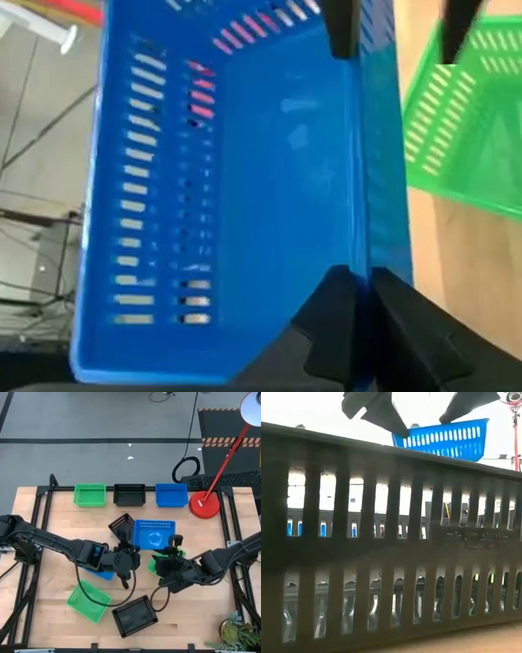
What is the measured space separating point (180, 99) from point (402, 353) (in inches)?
6.62

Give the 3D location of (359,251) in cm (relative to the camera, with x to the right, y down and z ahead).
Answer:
(2.1, 1.2, 9.8)

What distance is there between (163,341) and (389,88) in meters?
0.12

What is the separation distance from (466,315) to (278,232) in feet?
0.55

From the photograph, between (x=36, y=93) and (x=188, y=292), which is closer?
(x=188, y=292)

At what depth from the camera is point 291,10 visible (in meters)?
0.19

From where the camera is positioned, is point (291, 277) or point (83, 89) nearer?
point (291, 277)

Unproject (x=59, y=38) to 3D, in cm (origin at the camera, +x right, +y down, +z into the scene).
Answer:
(-167.4, -132.4, 415.4)

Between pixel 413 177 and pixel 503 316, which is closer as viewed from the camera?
pixel 503 316

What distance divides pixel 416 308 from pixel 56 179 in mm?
3672

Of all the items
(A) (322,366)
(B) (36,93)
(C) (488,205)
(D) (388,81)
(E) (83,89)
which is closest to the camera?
(A) (322,366)

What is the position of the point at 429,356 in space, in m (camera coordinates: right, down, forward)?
(0.023, 0.022, 0.061)

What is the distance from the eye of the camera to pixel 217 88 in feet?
0.73

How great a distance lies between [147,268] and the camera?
185 mm

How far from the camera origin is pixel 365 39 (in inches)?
4.67

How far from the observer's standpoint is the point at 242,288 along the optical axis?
0.611ft

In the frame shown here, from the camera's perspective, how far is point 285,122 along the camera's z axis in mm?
193

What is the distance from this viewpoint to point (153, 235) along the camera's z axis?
0.19 m

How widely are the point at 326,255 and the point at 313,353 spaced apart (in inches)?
3.96

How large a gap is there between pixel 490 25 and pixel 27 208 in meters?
3.71

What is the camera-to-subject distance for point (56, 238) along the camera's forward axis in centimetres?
289.1

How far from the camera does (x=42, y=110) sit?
4129 millimetres

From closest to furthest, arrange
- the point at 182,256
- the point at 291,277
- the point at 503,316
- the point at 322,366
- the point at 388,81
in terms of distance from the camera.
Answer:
the point at 322,366 < the point at 388,81 < the point at 291,277 < the point at 182,256 < the point at 503,316
